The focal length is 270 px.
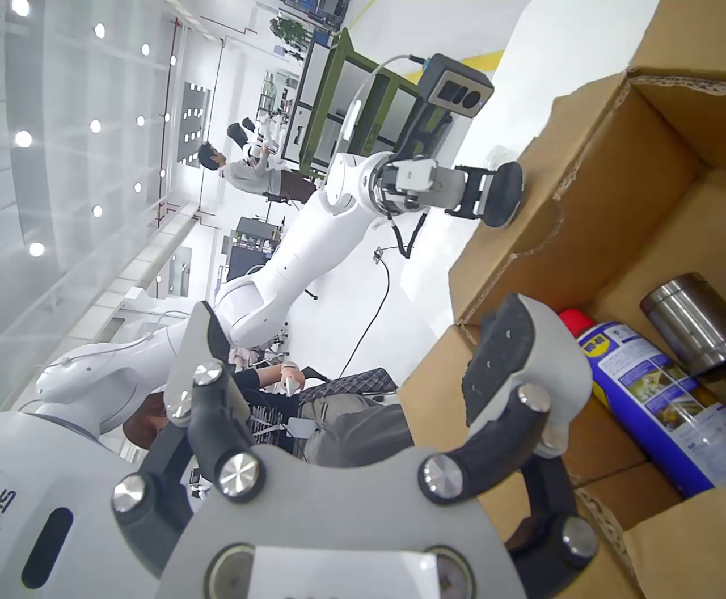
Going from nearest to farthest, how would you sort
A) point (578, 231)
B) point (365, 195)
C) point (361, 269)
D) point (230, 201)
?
point (578, 231) → point (365, 195) → point (361, 269) → point (230, 201)

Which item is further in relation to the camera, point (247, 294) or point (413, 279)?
point (413, 279)

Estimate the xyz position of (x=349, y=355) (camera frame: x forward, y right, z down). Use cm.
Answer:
(227.6, -1.8, 56.4)

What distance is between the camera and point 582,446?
181 millimetres

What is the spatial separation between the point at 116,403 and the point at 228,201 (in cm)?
597.3

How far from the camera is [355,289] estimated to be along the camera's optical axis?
2.419 metres

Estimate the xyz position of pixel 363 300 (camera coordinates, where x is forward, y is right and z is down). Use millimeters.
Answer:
(2241, 94, 99)

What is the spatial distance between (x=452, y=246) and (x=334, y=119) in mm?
1493

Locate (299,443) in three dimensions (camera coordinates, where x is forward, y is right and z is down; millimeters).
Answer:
(1011, -197, 588)

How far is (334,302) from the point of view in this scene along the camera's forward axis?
9.295ft

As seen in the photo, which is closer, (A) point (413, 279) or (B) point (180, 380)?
(B) point (180, 380)

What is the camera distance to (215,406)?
7.4 cm

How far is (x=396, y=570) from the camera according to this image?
4.4 centimetres

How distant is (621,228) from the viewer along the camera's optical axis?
0.230 meters

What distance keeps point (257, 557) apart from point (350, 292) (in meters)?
2.451

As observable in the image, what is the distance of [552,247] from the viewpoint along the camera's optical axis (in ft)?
0.749

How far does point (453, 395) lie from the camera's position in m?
0.250

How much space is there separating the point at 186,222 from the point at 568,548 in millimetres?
6953

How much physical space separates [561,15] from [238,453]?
0.683 metres

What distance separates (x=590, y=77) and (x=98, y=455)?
800mm

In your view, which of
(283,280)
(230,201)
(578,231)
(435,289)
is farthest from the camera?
(230,201)

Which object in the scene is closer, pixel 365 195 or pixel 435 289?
pixel 365 195

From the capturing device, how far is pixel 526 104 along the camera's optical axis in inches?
16.57
